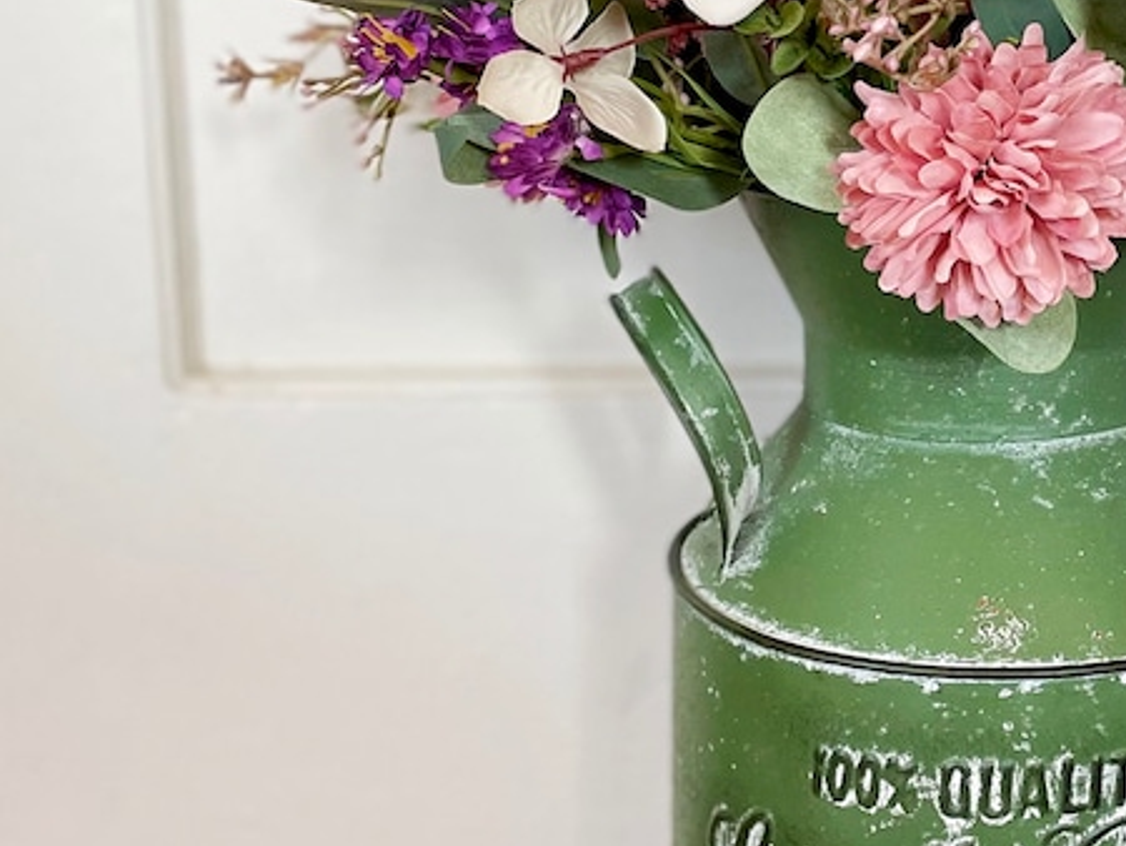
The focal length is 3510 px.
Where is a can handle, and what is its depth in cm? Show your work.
Location: (696, 396)
Edge pixels: (644, 276), (729, 564)
Size in the image = sqrt((729 - 644)^2 + (564 - 276)^2) = 300 px
True size ≈ 6.8 cm
Distance = focal length * true size / size in the image = 3510 * 6.8 / 300 = 79.6 cm
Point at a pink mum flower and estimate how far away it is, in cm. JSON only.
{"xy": [997, 178], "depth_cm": 66.7}
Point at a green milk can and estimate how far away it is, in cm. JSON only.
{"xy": [974, 822], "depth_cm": 75.5}
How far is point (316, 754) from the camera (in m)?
0.945
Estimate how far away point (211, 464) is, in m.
0.926
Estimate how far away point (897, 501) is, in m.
0.768
